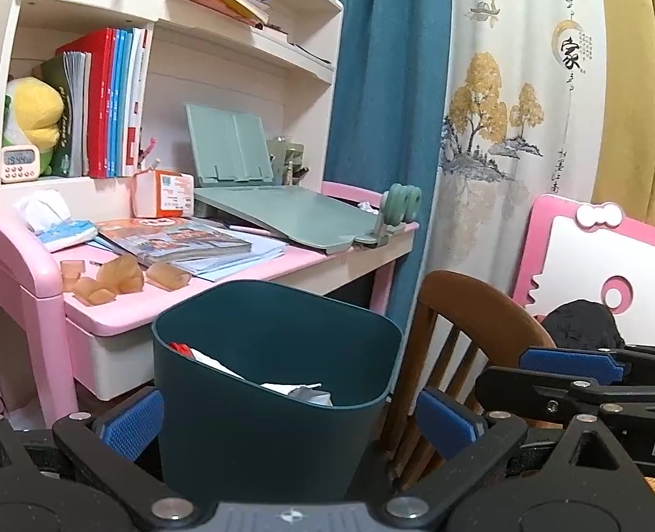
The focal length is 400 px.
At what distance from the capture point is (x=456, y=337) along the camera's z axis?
583 mm

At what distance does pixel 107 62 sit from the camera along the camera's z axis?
0.56m

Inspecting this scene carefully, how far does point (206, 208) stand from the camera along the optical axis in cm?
83.9

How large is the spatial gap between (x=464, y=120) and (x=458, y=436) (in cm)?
125.2

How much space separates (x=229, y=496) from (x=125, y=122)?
0.65 metres

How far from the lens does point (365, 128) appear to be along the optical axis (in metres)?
1.31

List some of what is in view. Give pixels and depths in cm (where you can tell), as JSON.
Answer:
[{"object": "green book stand", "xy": [284, 211]}, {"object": "tissue pack", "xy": [54, 222], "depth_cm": 52.1}, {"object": "pink desk", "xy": [124, 308], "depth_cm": 36.1}, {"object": "wooden chair", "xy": [488, 314], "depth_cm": 49.7}, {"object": "dark teal trash bin", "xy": [274, 393], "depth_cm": 27.3}]

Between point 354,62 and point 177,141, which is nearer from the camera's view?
point 177,141

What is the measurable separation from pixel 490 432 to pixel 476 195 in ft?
3.98

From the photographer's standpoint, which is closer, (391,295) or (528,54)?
(528,54)

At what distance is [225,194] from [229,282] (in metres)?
0.47

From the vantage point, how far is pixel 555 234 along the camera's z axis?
1086 mm

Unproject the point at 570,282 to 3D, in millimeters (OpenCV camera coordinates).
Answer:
(742, 35, 1053)

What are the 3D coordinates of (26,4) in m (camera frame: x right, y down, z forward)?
(-0.480, -0.457, 0.412)

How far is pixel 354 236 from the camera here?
816 mm

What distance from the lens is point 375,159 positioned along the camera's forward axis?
1.34 meters

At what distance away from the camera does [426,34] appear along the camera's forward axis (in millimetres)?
1142
